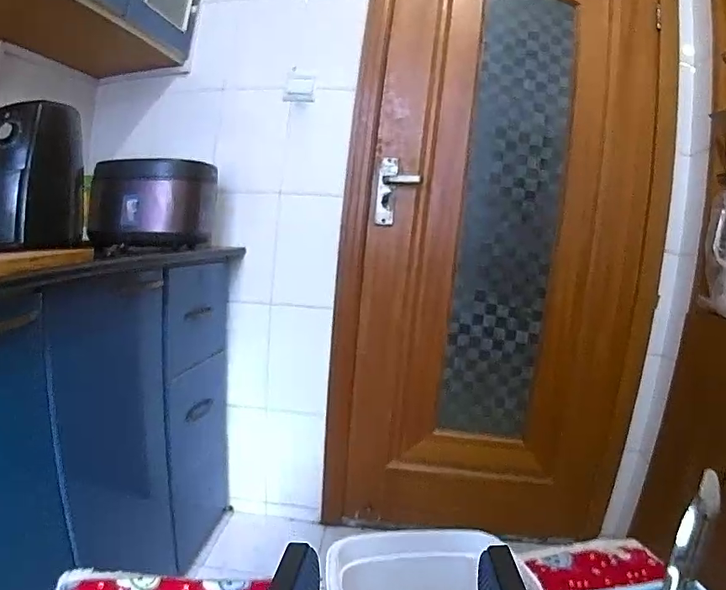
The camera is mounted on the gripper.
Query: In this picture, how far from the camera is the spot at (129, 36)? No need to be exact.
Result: 1.06 meters
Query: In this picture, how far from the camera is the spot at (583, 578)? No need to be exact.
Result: 0.38 meters
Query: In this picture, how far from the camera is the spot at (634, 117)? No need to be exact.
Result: 1.24 meters
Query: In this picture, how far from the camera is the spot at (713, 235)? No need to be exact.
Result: 1.06 meters
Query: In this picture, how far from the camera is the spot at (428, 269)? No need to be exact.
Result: 1.35 meters
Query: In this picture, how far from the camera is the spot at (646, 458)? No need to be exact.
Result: 1.30 meters
